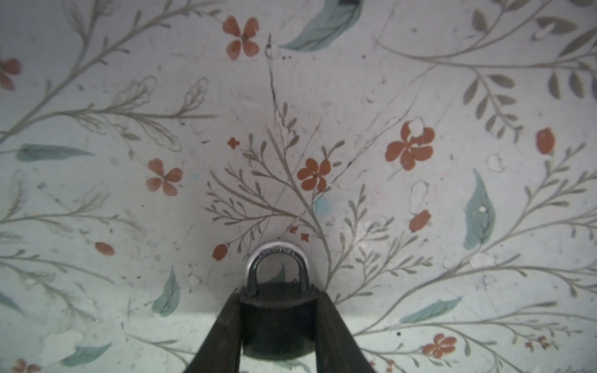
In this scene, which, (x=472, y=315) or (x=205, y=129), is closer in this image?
(x=205, y=129)

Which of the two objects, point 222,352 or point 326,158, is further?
point 326,158

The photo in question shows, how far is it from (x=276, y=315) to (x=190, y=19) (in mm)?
101

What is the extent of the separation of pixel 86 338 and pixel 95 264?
4.4 centimetres

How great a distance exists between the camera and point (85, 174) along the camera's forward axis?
0.243 ft

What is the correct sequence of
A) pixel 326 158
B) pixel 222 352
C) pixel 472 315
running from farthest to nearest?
pixel 472 315 > pixel 326 158 > pixel 222 352

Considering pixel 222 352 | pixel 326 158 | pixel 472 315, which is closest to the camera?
pixel 222 352

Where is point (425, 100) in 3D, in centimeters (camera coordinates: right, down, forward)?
(4.3, -2.8, 7.7)

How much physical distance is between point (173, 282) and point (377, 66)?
11.5cm

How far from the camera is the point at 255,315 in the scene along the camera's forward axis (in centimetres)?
8.0

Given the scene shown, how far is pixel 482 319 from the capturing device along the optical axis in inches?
4.19

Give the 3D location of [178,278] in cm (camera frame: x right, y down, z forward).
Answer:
(-5.4, 3.9, 9.0)

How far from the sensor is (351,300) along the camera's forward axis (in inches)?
3.90

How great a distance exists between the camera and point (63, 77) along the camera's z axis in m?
0.065

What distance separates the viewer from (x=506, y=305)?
0.344 feet

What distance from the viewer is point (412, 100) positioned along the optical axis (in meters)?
0.076

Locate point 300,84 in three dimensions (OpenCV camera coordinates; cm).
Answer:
(0.0, -3.3, 7.2)

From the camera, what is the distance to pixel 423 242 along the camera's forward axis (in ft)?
0.304

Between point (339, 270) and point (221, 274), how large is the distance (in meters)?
0.052

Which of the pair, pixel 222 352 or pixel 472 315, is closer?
pixel 222 352

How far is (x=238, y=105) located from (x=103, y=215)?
0.230ft

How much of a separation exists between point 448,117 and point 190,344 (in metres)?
0.145

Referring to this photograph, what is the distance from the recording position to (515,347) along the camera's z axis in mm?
113
